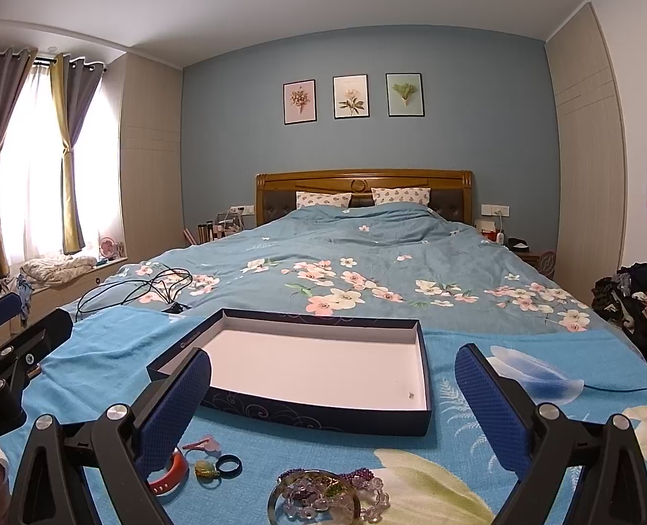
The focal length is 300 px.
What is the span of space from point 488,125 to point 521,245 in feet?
3.32

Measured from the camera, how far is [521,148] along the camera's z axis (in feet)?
6.36

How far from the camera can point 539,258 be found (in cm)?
204.2

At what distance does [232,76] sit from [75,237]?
2.07 meters

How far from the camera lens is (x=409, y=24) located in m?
1.91

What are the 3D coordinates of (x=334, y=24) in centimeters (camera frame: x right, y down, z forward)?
(7.5, -207.0, 200.3)

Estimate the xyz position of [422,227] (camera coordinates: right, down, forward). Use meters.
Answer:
(0.612, -0.217, 1.775)

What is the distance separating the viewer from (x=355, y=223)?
77.13 inches

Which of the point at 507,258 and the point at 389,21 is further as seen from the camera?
the point at 389,21

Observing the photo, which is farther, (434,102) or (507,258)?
(434,102)

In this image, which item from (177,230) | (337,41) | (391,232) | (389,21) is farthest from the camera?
(177,230)

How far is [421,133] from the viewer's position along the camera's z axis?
215.3cm

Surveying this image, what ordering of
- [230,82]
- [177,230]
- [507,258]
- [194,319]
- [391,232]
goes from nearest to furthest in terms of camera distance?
1. [194,319]
2. [507,258]
3. [391,232]
4. [230,82]
5. [177,230]

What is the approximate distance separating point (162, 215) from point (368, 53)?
2405mm

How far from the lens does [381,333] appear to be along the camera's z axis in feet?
1.30

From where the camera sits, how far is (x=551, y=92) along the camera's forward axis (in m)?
1.71

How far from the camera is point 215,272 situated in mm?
1118

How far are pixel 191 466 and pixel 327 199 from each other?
7.091 ft

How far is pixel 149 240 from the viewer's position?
2.47 metres

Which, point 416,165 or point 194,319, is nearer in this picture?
point 194,319

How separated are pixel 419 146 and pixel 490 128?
635 mm

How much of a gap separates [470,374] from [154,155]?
9.962 ft

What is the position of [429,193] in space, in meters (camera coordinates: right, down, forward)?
(0.785, -0.515, 2.092)
